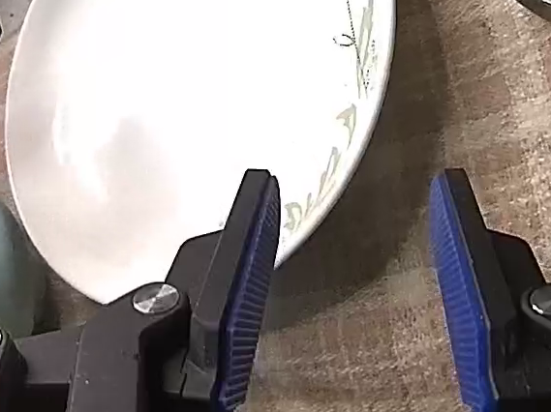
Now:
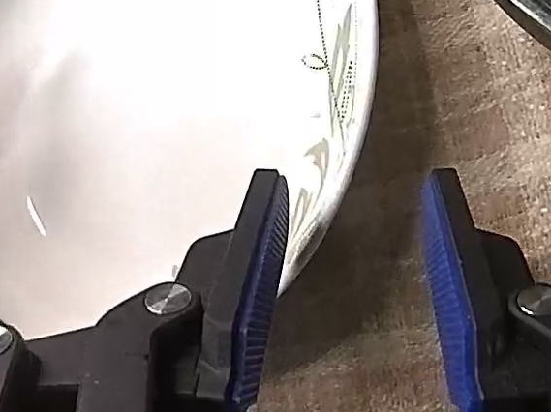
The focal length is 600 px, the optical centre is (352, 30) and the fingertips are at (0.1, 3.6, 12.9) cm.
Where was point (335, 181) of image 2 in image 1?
[358, 142]
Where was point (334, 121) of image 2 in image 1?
[360, 88]
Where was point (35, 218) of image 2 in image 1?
[92, 192]
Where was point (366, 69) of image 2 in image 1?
[386, 45]
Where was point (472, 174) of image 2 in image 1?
[479, 131]
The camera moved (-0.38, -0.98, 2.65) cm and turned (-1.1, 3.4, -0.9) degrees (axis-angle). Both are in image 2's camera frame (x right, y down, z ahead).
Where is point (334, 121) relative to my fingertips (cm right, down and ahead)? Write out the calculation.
Match in image 1: (360, 88)
Lens distortion: small
Without the rotation = (360, 88) rotated by (1.1, -3.4, 0.9) degrees = (324, 76)
Shift in y = 76 − 121 = -45 px
Pixels from centre = 76 − 30 = 46 px
Depth = (focal length × move down − pixels from centre × move ahead) / shift = (600 × (-0.98) − 46 × 2.65) / (-45) = (-588 − 121.9) / (-45) = -709.9 / (-45) = 15.8 cm
Right of the camera = (x − centre x) × depth / focal length = (334 − 352) × 15.8 / 600 = -0.5 cm
Down from the camera = (y − centre y) × depth / focal length = (121 − 30) × 15.8 / 600 = 2.4 cm
From the fingertips = (right, down, depth) − fingertips = (-0.5, 2.4, 15.8) − (0.1, 3.6, 12.9) = (-0.6, -1.2, 2.9) cm
Would the fingertips close on that exact spot? no
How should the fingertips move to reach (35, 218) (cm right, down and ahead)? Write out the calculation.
Match in image 1: (92, 192)
Lens distortion: too large to triangulate
Depth ≈ 18.2 cm
Right of the camera ≈ -11.1 cm
Down from the camera ≈ 6.6 cm
From the fingertips = (right, down, depth) − fingertips = (-11.1, 6.6, 18.2) − (0.1, 3.6, 12.9) = (-11.2, 3.0, 5.3) cm
Would the fingertips close on that exact spot? no
